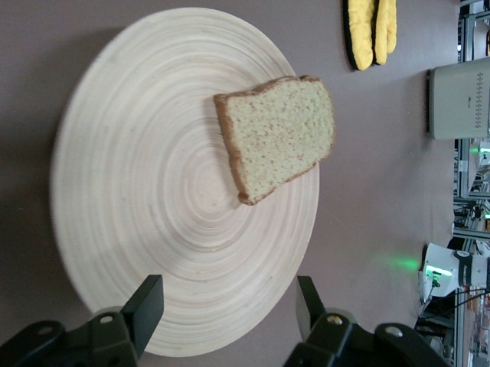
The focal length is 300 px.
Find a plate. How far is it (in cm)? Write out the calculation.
Position in the image: (138, 192)
Opposite edges: (139, 20), (225, 346)
Size in pixels = sqrt((225 - 139)^2 + (346 - 20)^2) = 337 px
Actual size ≈ 28.2 cm
Depth = focal length * actual size / size in pixels = 300 * 28.2 / 337 = 25.1 cm
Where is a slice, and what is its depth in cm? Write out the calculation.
Position in the image: (276, 137)
Opposite edges: (267, 82), (293, 180)
Size in pixels = sqrt((293 - 267)^2 + (180 - 82)^2) = 101 px
Actual size ≈ 11.1 cm
Depth = focal length * actual size / size in pixels = 300 * 11.1 / 101 = 33.0 cm
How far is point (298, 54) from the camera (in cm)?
41.9
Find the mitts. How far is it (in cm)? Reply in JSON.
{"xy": [368, 32], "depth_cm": 55.7}
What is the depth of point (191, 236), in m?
0.28
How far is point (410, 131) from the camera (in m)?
0.89
